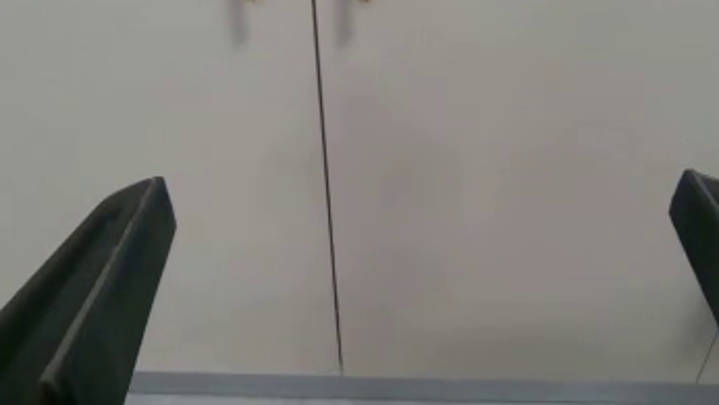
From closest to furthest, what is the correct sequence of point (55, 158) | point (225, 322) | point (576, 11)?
point (576, 11) → point (55, 158) → point (225, 322)

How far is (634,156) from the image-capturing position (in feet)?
1.787

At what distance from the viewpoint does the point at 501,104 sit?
52.3 cm

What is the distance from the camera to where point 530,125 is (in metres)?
0.532

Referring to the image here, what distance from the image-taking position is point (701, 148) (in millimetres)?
538

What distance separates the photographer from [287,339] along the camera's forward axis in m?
0.692

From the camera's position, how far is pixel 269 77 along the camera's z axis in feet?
1.701

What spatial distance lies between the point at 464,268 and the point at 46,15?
1.320 ft

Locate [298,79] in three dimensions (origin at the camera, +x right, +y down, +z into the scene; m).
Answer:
(-0.046, -0.094, 0.518)

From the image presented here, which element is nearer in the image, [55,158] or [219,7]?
[219,7]

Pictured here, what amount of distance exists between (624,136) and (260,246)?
0.328m

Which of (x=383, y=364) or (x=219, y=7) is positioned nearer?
(x=219, y=7)

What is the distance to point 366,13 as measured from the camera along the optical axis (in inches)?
19.07

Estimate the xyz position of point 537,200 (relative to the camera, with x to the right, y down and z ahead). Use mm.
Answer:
(154, -2, 576)

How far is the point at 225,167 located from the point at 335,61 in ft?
0.448

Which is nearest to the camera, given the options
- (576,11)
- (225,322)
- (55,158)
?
(576,11)

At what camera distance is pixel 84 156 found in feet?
1.872

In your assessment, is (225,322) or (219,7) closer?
(219,7)

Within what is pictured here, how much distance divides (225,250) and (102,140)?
0.476ft

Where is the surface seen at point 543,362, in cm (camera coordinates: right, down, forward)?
(19.6, 16.9, 70.1)

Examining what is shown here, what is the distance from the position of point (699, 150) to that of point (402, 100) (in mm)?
246

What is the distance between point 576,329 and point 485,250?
5.73 inches

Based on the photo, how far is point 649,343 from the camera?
67.7cm
